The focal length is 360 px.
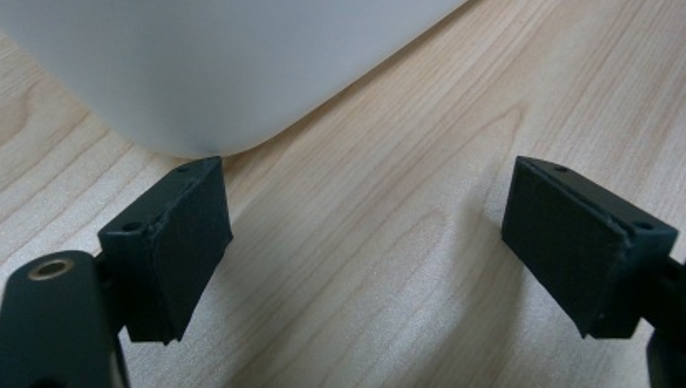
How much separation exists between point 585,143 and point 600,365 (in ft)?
0.216

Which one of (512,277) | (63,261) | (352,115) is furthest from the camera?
(352,115)

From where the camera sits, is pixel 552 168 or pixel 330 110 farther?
pixel 330 110

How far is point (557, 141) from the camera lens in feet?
0.376

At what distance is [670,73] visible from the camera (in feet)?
0.412

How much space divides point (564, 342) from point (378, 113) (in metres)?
0.083

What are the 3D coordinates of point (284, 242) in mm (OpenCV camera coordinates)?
(-17, 14, 102)

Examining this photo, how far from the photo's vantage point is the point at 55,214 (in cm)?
10.5

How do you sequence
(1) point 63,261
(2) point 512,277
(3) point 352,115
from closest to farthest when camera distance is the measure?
(1) point 63,261 < (2) point 512,277 < (3) point 352,115

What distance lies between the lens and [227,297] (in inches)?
3.77

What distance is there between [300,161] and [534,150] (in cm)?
7.4

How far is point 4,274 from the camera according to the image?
0.098 m

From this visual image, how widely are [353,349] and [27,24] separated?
93 mm

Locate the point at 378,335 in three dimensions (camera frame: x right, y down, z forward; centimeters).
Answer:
(0.9, 3.6, 9.2)

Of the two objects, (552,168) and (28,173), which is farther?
(28,173)

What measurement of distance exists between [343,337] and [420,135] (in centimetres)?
6.5

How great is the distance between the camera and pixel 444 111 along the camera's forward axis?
119 mm

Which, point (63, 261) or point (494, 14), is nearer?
point (63, 261)

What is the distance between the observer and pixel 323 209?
0.105 m

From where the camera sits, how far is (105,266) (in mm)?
62

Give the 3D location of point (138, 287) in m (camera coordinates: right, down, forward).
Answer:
(-0.035, 0.016, 0.062)

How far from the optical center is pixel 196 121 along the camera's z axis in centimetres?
8.2

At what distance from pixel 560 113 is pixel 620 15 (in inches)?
2.25
